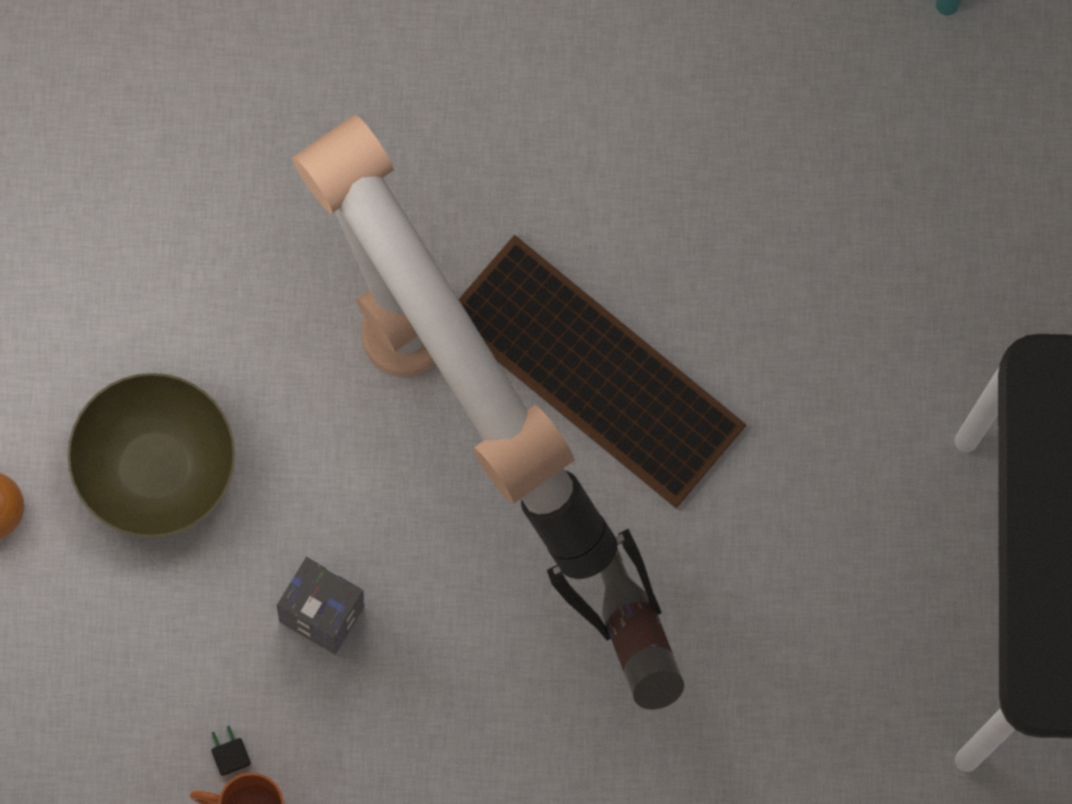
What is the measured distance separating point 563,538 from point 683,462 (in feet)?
1.155

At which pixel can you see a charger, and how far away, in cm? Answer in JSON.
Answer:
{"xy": [230, 754], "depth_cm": 523.4}

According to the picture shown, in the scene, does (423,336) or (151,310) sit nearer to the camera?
(423,336)

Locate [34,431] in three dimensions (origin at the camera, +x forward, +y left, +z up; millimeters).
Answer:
(5318, 591, -35)

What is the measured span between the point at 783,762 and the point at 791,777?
20 millimetres

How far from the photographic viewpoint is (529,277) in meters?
5.357

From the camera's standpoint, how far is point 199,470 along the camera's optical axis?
5.307m

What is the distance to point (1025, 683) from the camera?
4.829m

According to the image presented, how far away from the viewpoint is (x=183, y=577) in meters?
5.288

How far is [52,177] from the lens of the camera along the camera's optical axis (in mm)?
5381

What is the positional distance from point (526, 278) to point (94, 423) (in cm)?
54.0

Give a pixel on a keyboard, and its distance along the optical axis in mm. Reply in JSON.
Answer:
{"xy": [598, 372], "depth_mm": 5339}

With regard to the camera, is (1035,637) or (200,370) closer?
(1035,637)

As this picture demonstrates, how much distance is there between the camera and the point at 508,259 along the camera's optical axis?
536.1 centimetres

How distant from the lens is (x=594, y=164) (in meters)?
5.405

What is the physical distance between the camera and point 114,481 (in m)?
5.302

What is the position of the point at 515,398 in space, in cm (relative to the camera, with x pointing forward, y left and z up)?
(494.2, 2.2, 0.3)

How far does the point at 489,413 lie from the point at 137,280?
623 millimetres
